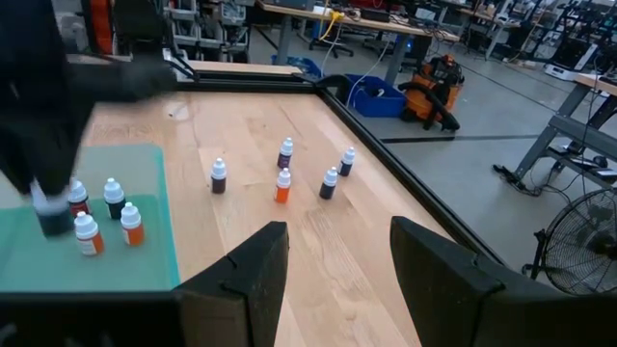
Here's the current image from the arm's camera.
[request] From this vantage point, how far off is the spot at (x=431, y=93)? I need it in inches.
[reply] Roughly 105.6in from the viewpoint.
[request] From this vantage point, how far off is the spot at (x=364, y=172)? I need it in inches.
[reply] Roughly 20.3in from the viewpoint.
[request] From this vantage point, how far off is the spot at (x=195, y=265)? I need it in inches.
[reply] Roughly 12.4in from the viewpoint.
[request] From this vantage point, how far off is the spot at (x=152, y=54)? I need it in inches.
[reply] Roughly 22.4in from the viewpoint.
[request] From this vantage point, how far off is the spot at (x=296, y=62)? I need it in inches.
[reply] Roughly 118.0in from the viewpoint.
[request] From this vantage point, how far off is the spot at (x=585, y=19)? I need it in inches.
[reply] Roughly 196.8in from the viewpoint.
